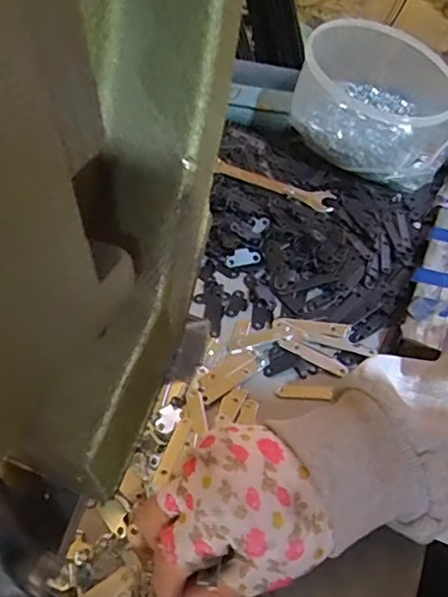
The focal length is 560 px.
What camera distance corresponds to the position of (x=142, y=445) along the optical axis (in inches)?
13.97

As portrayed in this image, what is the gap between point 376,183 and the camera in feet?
1.81

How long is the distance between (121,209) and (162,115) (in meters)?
0.03

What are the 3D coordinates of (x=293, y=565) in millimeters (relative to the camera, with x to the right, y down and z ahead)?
(33, 127, 260)

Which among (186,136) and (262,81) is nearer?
(186,136)

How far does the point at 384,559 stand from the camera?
1.016ft

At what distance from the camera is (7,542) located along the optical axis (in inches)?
6.60

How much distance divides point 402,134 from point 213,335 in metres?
0.29

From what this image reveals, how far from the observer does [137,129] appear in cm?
14.7

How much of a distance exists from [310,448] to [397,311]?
7.89 inches

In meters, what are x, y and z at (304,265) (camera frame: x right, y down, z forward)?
(0.067, -0.027, 0.469)

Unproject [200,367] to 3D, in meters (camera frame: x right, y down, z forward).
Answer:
(-0.017, 0.050, 0.403)

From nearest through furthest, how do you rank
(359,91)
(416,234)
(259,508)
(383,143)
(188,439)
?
1. (259,508)
2. (188,439)
3. (416,234)
4. (383,143)
5. (359,91)

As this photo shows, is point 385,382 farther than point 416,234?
No

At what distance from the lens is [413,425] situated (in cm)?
27.5

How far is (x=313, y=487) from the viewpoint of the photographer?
0.855 feet

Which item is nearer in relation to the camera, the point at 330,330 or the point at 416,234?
the point at 330,330

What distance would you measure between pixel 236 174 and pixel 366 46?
0.645 ft

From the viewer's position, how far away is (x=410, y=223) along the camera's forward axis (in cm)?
51.2

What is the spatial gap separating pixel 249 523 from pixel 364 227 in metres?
0.33

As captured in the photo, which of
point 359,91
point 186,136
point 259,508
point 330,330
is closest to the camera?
point 186,136

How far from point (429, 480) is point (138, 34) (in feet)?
0.75

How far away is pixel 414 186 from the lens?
0.55 m
